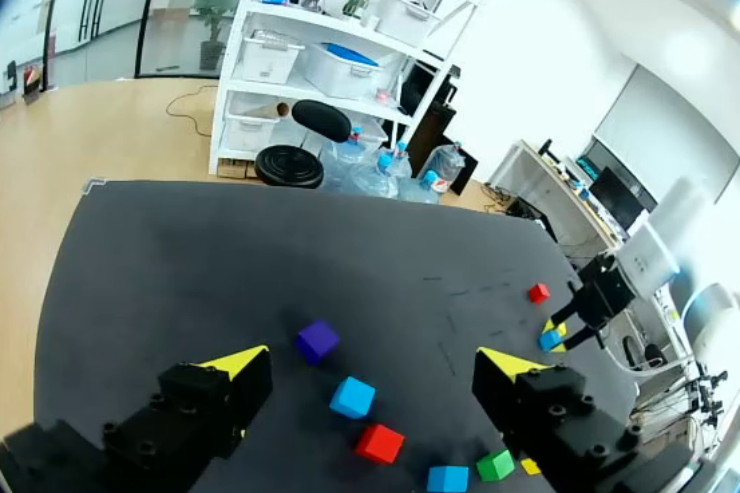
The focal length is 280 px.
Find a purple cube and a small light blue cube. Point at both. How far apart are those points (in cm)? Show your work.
Purple cube: pixel (315, 339), depth ≈ 25.6 cm
Small light blue cube: pixel (353, 395), depth ≈ 23.1 cm
Gap in the image plane ≈ 6.0 cm
Depth gap = 25.6 - 23.1 = 2.5 cm
Total distance = sqrt(gap in the image plane^2 + depth gap^2) = sqrt(6.0^2 + 2.5^2) = 6.5 cm
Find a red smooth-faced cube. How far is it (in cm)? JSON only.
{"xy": [380, 444], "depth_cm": 20.7}
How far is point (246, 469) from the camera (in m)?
0.17
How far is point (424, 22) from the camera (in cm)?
108.5
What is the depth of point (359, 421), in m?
0.24
